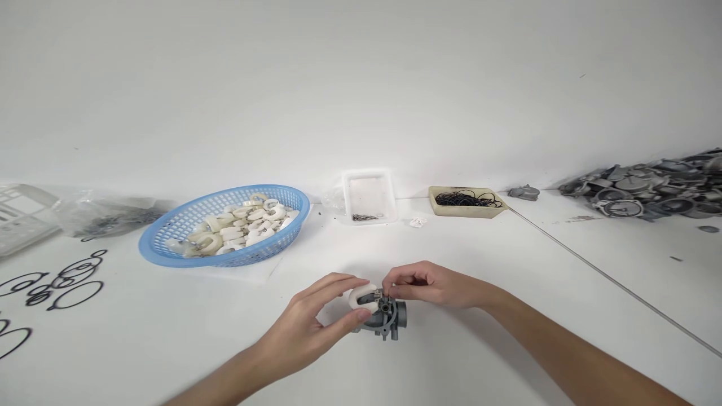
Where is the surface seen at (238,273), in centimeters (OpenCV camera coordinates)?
(-24.1, 17.9, 33.9)

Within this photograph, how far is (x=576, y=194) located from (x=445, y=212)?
440mm

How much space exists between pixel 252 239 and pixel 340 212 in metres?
0.22

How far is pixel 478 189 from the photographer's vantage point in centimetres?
52.0

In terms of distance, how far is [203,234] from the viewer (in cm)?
35.7

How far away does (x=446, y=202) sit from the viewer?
49.6 centimetres

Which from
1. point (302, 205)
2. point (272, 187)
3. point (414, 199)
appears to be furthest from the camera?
point (414, 199)

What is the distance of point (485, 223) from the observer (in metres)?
0.44

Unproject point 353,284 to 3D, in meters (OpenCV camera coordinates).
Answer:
(-0.015, 0.138, 0.224)

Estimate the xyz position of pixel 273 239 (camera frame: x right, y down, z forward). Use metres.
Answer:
(-0.159, 0.086, 0.308)

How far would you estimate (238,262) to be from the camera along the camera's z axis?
0.32 metres

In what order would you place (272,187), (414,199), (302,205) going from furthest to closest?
(414,199) > (272,187) > (302,205)

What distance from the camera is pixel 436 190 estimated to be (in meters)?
0.52

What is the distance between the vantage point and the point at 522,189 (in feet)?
1.76

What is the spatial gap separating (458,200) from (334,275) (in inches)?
16.22

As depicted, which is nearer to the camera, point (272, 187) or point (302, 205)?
point (302, 205)

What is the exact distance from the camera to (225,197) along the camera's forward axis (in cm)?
44.5

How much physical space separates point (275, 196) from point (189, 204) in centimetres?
17.5

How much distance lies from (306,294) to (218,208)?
390mm

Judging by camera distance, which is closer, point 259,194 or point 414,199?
point 259,194

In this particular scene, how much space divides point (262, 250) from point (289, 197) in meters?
0.18

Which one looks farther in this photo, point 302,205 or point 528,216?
point 528,216

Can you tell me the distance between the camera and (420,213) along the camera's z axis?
1.624 feet
